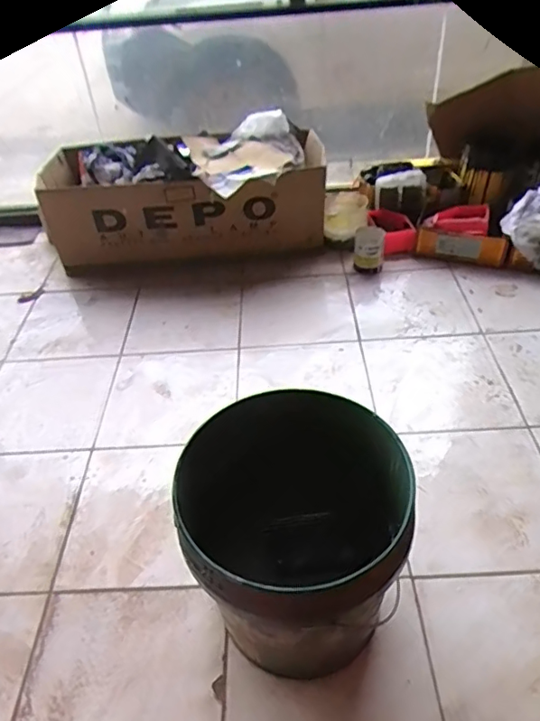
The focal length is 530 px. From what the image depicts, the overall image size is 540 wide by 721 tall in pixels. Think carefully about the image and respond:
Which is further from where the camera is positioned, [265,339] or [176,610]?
[265,339]

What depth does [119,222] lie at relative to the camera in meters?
1.604

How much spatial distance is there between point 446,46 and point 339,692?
1681mm

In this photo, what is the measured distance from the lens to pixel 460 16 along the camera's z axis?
1528mm

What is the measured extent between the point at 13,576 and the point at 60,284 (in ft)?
3.238

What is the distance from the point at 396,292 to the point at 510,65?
0.758 metres

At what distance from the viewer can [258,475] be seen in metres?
0.711

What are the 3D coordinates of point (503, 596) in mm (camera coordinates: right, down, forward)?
(372, 377, 847)

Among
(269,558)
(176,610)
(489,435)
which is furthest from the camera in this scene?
(489,435)

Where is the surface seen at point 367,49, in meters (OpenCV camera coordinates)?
(0.305, -0.978, 1.671)

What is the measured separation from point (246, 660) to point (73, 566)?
1.116 ft

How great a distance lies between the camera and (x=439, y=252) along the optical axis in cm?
153.8

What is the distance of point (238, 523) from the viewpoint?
2.296 feet

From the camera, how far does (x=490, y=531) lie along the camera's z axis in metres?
0.919

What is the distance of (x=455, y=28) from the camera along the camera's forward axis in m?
1.543

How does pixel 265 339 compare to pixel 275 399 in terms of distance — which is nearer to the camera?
pixel 275 399

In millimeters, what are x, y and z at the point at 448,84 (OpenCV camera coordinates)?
(547, -847, 1631)

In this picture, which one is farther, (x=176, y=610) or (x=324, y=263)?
(x=324, y=263)

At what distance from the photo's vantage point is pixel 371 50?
166.8cm

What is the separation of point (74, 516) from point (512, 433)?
2.877 ft

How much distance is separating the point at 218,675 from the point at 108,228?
48.86 inches

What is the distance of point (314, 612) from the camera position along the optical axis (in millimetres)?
589

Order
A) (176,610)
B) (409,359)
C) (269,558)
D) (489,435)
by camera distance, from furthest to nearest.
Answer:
(409,359) > (489,435) > (176,610) > (269,558)
